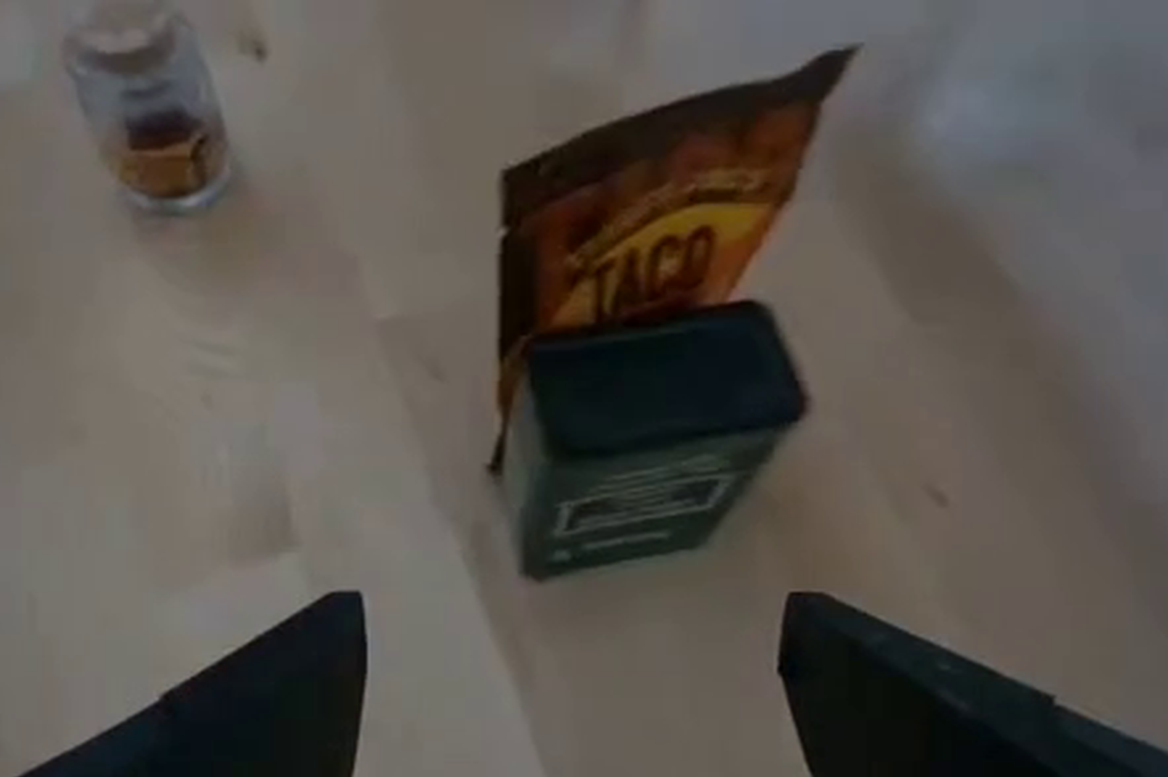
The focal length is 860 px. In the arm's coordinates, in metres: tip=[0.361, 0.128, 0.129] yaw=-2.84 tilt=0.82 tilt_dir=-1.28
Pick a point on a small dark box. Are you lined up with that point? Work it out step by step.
Small dark box: pixel (659, 437)
Going straight down, the gripper lands at: (526, 771)
Gap right in the picture ≈ 0.023 m
Gap up in the picture ≈ 0.055 m
Picture right, in the arm's axes = (cos(yaw), sin(yaw)) = (cos(-2.84), sin(-2.84)) = (-0.955, -0.297)
Picture up, in the arm's axes = (-sin(yaw), cos(yaw)) = (0.297, -0.955)
Move = gap right * picture right + gap up * picture up = 0.023 * (-0.955, -0.297) + 0.055 * (0.297, -0.955) = (-0.006, -0.059) m
Goal = tip + move = (0.361, 0.128) + (-0.006, -0.059) = (0.355, 0.069) m
Distance to move = sqrt((-0.006)^2 + (-0.059)^2) = 0.059 m
Lined up (within 0.02 m)? 0.059 >= 0.02, so no
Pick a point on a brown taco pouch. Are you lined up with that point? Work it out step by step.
Brown taco pouch: pixel (659, 223)
Going straight down, the gripper lands at: (526, 771)
Gap right in the picture ≈ 0.024 m
Gap up in the picture ≈ 0.096 m
Picture right, in the arm's axes = (cos(yaw), sin(yaw)) = (cos(-2.84), sin(-2.84)) = (-0.955, -0.297)
Picture up, in the arm's axes = (-sin(yaw), cos(yaw)) = (0.297, -0.955)
Move = gap right * picture right + gap up * picture up = 0.024 * (-0.955, -0.297) + 0.096 * (0.297, -0.955) = (0.006, -0.099) m
Goal = tip + move = (0.361, 0.128) + (0.006, -0.099) = (0.367, 0.029) m
Distance to move = sqrt(0.006^2 + (-0.099)^2) = 0.099 m
Lined up (within 0.02 m)? 0.099 >= 0.02, so no
